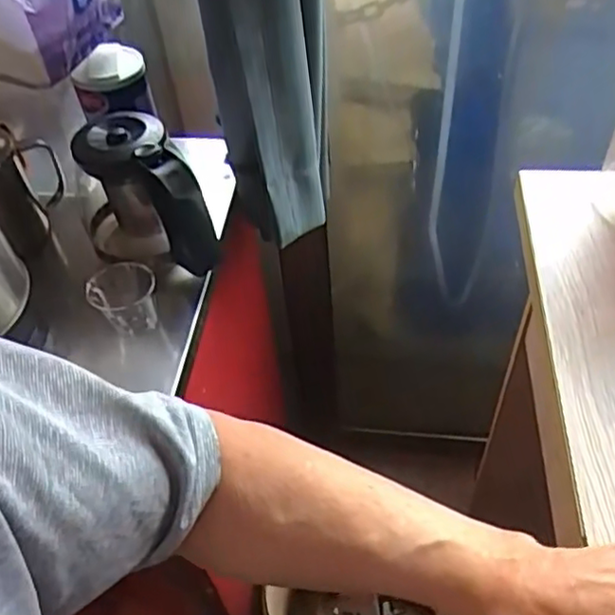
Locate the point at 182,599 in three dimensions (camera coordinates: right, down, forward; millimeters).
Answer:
(-172, 402, 871)

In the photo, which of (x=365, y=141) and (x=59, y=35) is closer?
(x=59, y=35)

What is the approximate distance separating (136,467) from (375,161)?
0.939 m

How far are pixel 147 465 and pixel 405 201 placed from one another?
0.975 metres

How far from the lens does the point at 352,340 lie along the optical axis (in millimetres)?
1362

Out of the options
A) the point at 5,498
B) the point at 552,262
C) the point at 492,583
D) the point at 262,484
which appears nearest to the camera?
the point at 5,498

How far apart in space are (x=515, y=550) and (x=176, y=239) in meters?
0.411

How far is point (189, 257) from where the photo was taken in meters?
0.621

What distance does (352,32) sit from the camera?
3.216 feet

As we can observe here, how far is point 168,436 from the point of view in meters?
0.333

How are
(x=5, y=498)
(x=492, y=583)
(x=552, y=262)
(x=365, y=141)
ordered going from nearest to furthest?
(x=5, y=498)
(x=492, y=583)
(x=552, y=262)
(x=365, y=141)

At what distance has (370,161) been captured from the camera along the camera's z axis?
1177 millimetres

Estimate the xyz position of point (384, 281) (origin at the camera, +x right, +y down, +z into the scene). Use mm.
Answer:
(155, -46, 1314)

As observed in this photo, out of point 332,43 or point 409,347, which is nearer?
point 332,43

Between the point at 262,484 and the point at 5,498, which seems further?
the point at 262,484

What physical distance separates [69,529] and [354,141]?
958 mm

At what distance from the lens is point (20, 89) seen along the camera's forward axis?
0.570 meters

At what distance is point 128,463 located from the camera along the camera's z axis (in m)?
0.315

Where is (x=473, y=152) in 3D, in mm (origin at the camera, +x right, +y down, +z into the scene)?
(299, -271, 1199)

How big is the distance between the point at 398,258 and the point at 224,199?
54.3 cm

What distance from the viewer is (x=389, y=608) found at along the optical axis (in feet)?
3.200

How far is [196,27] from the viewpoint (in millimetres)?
872

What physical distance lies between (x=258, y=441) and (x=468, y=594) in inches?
5.59
